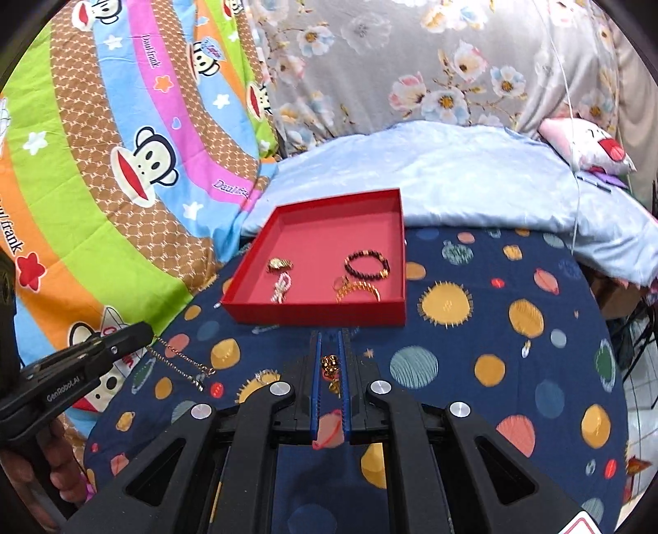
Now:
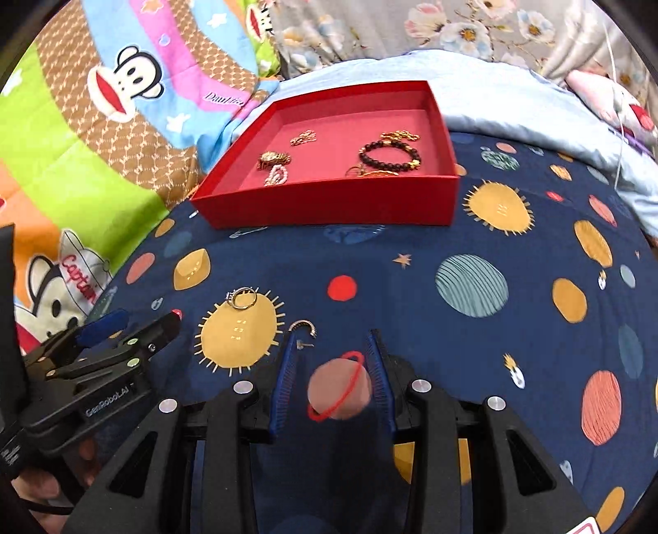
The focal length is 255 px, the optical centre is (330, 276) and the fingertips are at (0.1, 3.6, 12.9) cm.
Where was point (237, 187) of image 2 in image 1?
[252, 287]
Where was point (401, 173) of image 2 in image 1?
[374, 285]
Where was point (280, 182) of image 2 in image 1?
[286, 289]
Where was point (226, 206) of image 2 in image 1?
[248, 310]
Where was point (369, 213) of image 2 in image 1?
[347, 321]
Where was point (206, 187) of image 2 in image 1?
[230, 292]
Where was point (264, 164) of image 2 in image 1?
[272, 269]
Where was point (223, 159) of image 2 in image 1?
[241, 264]
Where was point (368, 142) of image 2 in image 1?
[351, 252]
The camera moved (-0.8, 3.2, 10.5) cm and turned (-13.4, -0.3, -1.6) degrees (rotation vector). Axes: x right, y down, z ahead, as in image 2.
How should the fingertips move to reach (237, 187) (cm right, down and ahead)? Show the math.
In image 1: (252, 287)
Lens distortion: too large to triangulate
Depth by eye ≈ 28.5 cm
Right of the camera ≈ -11.5 cm
Down from the camera ≈ -11.0 cm
Offset = (right, down, depth) - fingertips = (-11.5, -11.0, 28.5) - (0.1, 3.6, 12.9) = (-11.6, -14.6, 15.6) cm
Between the fingers? no
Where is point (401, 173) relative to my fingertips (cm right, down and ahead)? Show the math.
In image 1: (374, 285)
Lens distortion: too large to triangulate
Depth by eye ≈ 22.8 cm
Right of the camera ≈ 7.0 cm
Down from the camera ≈ -10.0 cm
Offset = (right, down, depth) - fingertips = (7.0, -10.0, 22.8) - (0.1, 3.6, 12.9) = (6.9, -13.6, 9.9) cm
Between the fingers? no
